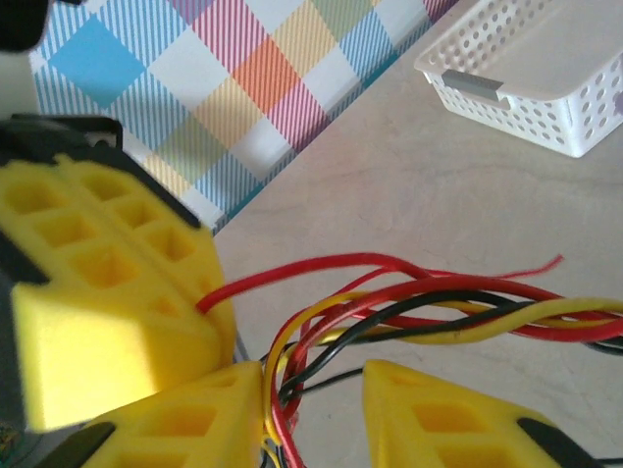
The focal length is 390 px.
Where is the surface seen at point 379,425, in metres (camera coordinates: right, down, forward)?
(0.013, 0.037, 0.073)

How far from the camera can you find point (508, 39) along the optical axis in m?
0.48

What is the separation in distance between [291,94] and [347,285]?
389 mm

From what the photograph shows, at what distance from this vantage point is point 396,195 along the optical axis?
0.47 metres

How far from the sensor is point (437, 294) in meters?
0.09

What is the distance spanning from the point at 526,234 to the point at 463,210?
6.9 centimetres

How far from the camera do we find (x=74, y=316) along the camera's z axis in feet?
0.22

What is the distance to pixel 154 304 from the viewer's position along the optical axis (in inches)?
3.09

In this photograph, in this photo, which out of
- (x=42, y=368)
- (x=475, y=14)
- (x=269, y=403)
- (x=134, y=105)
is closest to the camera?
(x=42, y=368)

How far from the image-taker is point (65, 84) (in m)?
0.52

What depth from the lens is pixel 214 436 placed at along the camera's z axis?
0.199ft

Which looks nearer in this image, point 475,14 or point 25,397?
point 25,397

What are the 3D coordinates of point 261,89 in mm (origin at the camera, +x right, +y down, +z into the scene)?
(-83, -240, 640)

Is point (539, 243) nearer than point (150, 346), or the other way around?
point (150, 346)

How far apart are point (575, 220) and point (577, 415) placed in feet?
0.51

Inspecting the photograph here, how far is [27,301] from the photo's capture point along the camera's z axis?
0.07 metres

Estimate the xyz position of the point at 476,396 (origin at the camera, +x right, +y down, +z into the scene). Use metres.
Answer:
(0.031, 0.030, 0.071)

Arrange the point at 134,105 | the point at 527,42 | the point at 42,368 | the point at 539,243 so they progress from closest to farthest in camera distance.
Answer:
the point at 42,368
the point at 539,243
the point at 527,42
the point at 134,105

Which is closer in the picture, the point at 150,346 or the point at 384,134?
the point at 150,346

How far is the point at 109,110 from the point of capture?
1.834 feet

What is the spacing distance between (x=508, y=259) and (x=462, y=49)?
0.28 metres

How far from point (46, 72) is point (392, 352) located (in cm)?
56.3

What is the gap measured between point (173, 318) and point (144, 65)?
583 mm
